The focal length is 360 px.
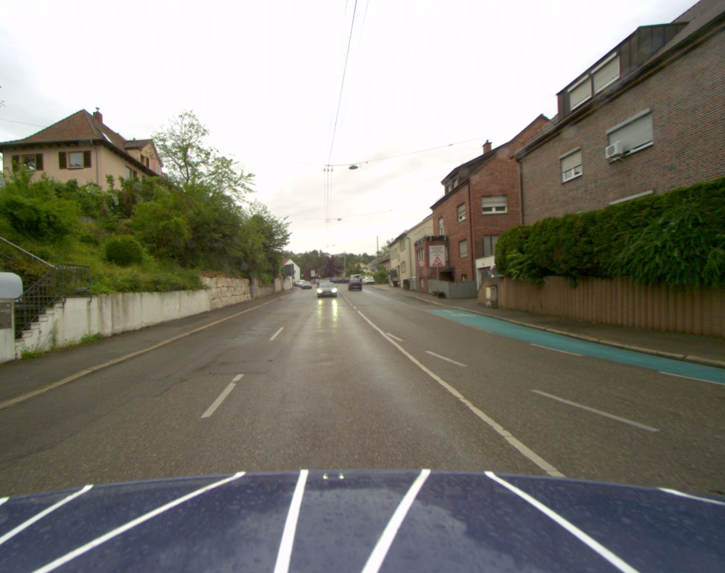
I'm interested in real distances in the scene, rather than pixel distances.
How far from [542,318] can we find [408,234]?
28498 mm

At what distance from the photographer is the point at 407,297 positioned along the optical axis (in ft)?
102

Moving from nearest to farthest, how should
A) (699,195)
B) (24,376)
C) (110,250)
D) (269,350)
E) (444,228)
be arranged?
1. (24,376)
2. (269,350)
3. (699,195)
4. (110,250)
5. (444,228)

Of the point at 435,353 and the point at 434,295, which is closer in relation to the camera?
the point at 435,353

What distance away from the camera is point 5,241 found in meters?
9.72

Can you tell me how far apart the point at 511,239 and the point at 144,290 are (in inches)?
622

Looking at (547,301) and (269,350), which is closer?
(269,350)

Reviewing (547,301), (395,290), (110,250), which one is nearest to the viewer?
(110,250)

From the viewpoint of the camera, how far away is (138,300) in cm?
1253

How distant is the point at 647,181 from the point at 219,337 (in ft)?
52.8

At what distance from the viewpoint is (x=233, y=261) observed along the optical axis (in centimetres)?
3015

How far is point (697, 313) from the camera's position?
36.1 feet

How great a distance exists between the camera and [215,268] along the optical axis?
83.2 feet

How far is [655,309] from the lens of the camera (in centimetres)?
1190

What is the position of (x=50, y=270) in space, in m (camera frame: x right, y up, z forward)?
(-9.57, 0.50, 9.61)

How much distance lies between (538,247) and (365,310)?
907 centimetres

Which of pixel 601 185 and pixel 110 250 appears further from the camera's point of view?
pixel 601 185

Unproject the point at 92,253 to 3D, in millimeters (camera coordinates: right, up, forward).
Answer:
(-11788, 1447, 13984)

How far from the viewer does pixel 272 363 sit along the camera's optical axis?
25.5 feet

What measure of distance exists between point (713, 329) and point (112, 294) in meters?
17.3

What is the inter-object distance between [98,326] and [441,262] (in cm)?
2369

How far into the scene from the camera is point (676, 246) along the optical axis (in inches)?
423

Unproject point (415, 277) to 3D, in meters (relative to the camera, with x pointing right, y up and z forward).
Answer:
(4.92, 0.91, 37.68)
